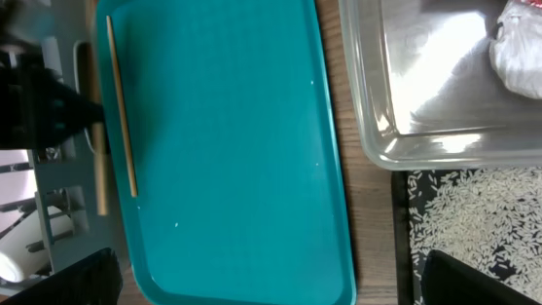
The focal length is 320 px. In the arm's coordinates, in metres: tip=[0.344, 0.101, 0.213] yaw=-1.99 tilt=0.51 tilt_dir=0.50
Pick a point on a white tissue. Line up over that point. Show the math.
White tissue: at (537, 48)
Where the gripper would land: (367, 162)
Offset right in the image ≈ 0.109 m
Offset up in the image ≈ 0.089 m
Image right, in the arm's axes = (cos(yaw), sin(yaw)) = (cos(-1.99), sin(-1.99)) = (-0.407, -0.913)
Image up, in the arm's axes = (-sin(yaw), cos(yaw)) = (0.913, -0.407)
Move = offset right × image right + offset up × image up = 0.109 × (-0.407, -0.913) + 0.089 × (0.913, -0.407) = (0.037, -0.136) m
Target = tip + move = (0.344, 0.101) + (0.037, -0.136) = (0.381, -0.035) m
Distance to move = √(0.037² + (-0.136)²) = 0.141 m
Lined up already (within 0.02 m)? 0.141 ≥ 0.02, so no
